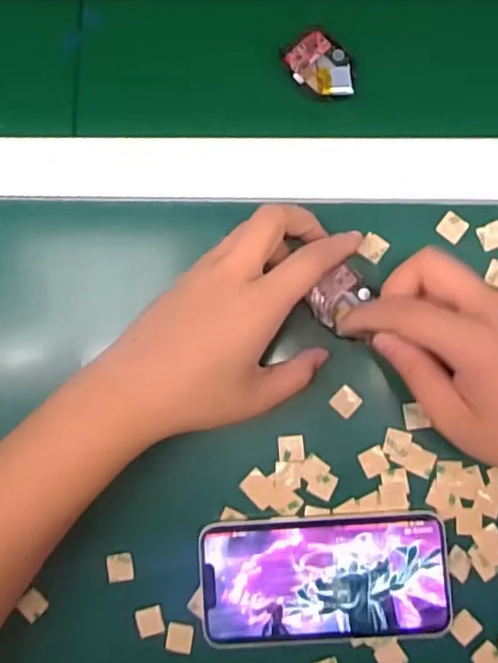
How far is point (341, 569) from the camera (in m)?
0.361
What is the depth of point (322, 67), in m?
0.384
